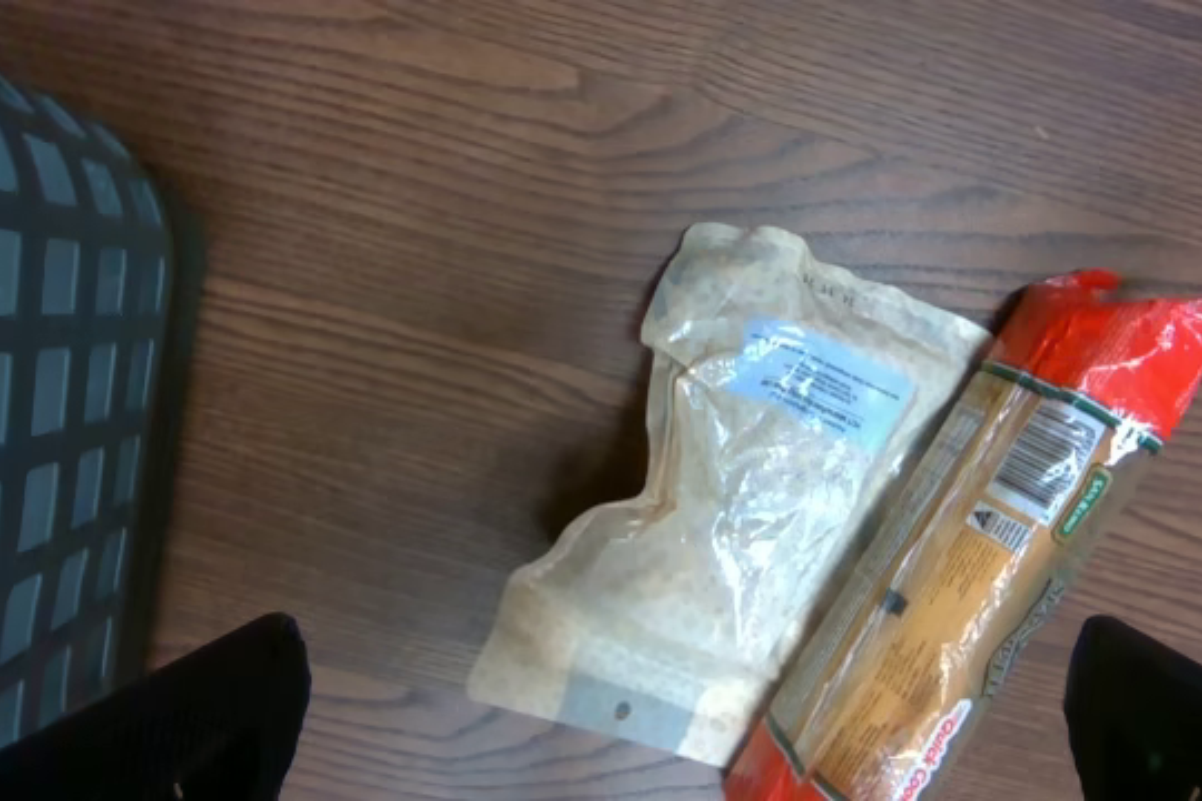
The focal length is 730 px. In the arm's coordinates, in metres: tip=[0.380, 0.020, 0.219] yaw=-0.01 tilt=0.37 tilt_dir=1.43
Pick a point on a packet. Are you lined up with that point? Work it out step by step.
Packet: pixel (813, 366)
Where the gripper would land: (649, 440)
Error right in the picture ≈ 0.065 m
Error up in the picture ≈ 0.032 m
Picture right, in the arm's axes = (cos(yaw), sin(yaw)) = (cos(-0.01), sin(-0.01)) = (1.000, -0.010)
Picture up, in the arm's axes = (-sin(yaw), cos(yaw)) = (0.010, 1.000)
Move = error right · picture right + error up · picture up = 0.065 · (1.000, -0.010) + 0.032 · (0.010, 1.000) = (0.065, 0.031) m
Goal = tip + move = (0.380, 0.020) + (0.065, 0.031) = (0.445, 0.051) m
Distance to move = √(0.065² + 0.031²) = 0.072 m
Lined up (within 0.02 m)? 0.072 ≥ 0.02, so no
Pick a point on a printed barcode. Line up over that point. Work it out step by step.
Printed barcode: pixel (1045, 463)
Where the gripper would land: (649, 440)
Error right in the picture ≈ 0.148 m
Error up in the picture ≈ -0.005 m
Picture right, in the arm's axes = (cos(yaw), sin(yaw)) = (cos(-0.01), sin(-0.01)) = (1.000, -0.010)
Picture up, in the arm's axes = (-sin(yaw), cos(yaw)) = (0.010, 1.000)
Move = error right · picture right + error up · picture up = 0.148 · (1.000, -0.010) + (-0.005) · (0.010, 1.000) = (0.148, -0.006) m
Goal = tip + move = (0.380, 0.020) + (0.148, -0.006) = (0.528, 0.014) m
Distance to move = √(0.148² + (-0.006)²) = 0.148 m
Lined up already (within 0.02 m)? 0.148 ≥ 0.02, so no
